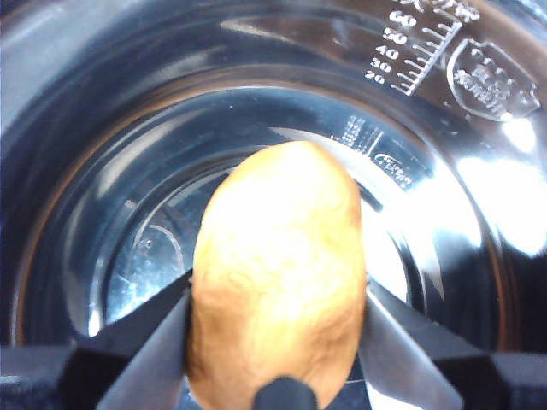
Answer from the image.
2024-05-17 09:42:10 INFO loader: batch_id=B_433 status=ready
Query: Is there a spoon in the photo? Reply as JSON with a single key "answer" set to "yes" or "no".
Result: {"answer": "no"}
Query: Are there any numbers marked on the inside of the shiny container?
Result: Yes, there are numbers marked on its inner wall.
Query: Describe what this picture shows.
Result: A gripper holds a rounded, orange-tan object over a shiny, dark metal pot with printed markings inside.
Query: Depth of the potato @ x=278, y=286 from the viewer? A rough figure will do.
Result: Approx. 9 cm
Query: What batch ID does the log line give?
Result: B_433
